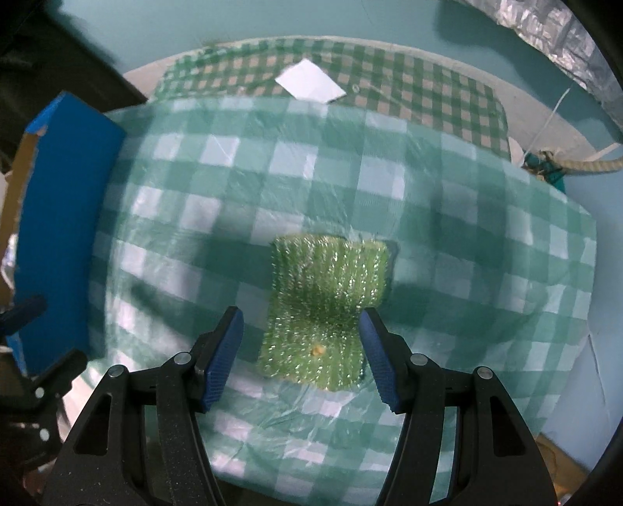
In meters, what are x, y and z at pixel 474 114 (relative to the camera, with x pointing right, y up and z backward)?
(0.475, 0.379, -0.452)

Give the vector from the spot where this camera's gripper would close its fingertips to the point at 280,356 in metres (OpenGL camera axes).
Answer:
(-0.016, -0.037, -0.028)

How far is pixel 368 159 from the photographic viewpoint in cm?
16.8

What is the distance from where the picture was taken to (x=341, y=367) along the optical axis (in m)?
0.152

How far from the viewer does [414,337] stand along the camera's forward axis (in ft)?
0.497

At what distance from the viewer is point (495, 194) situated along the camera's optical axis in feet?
0.488

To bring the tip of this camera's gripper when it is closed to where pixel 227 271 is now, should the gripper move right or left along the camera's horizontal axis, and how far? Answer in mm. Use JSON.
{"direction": "left", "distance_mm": 57}

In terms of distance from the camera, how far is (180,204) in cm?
18.7

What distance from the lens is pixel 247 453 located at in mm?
158

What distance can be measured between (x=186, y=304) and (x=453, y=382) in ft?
0.616

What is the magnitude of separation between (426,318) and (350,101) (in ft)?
1.843

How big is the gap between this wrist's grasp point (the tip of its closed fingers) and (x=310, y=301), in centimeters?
3.3

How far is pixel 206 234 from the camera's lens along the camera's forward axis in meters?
0.181

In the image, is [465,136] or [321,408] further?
[465,136]

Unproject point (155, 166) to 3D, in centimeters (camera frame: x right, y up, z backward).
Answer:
(-14.5, 8.5, -19.6)

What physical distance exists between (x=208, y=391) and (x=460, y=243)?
18.1cm

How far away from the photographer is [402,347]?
3.32 inches

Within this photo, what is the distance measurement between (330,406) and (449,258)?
142 millimetres

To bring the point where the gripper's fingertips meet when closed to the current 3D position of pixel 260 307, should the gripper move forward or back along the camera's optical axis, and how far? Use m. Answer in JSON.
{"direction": "forward", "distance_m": 0.040}

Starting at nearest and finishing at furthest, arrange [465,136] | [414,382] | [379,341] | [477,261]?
[414,382] → [379,341] → [477,261] → [465,136]

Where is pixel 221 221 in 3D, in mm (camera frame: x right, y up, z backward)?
(-63, 24, -180)

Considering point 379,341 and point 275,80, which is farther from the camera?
point 275,80

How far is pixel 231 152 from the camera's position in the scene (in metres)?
0.185

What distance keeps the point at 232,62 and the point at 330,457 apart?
93.5 cm

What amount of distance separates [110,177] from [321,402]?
320 millimetres

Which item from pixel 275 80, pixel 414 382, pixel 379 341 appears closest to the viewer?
pixel 414 382

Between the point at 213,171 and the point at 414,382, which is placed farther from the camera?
the point at 213,171
